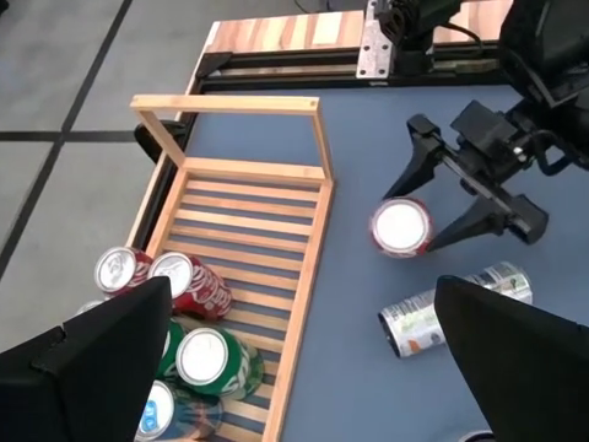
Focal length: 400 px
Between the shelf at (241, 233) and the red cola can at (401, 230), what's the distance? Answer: 23.3 cm
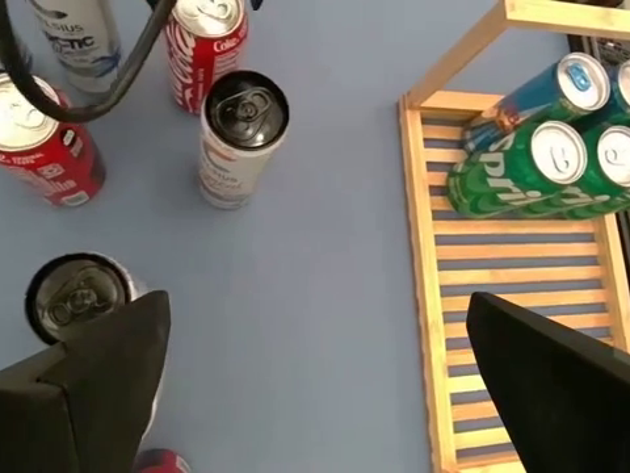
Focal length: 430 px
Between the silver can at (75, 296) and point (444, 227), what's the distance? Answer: 36.3 cm
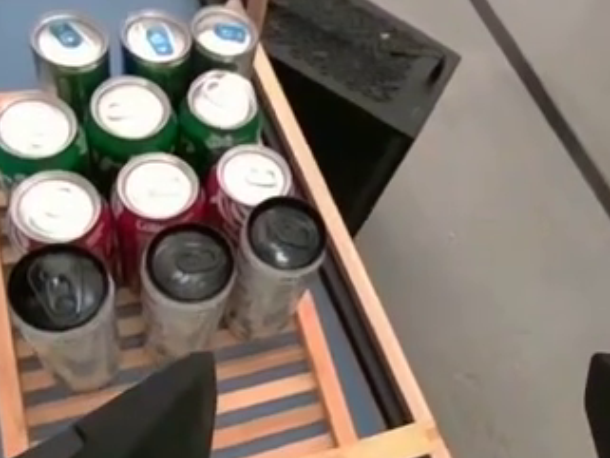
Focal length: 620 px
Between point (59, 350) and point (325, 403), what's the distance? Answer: 22.5 cm
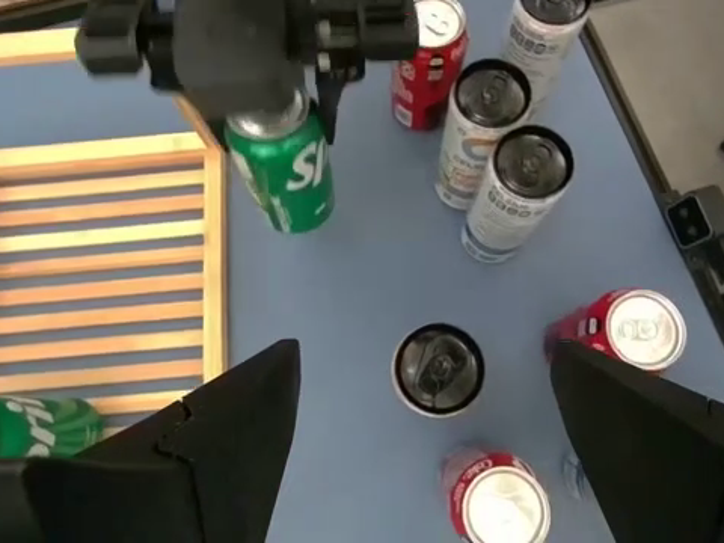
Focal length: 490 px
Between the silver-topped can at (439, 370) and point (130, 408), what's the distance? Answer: 30.2 cm
